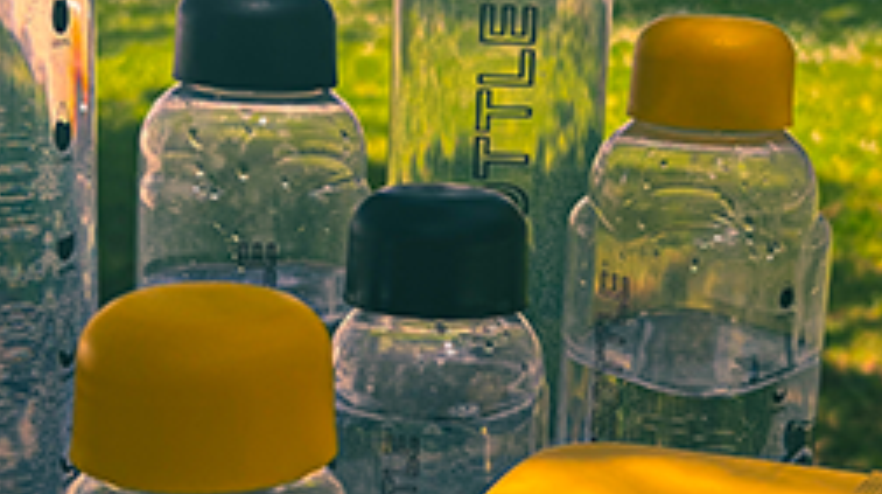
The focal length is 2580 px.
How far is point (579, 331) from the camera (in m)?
0.801
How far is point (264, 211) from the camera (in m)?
0.908
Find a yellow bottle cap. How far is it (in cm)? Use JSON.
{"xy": [204, 390], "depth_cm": 54.6}
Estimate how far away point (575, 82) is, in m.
0.806
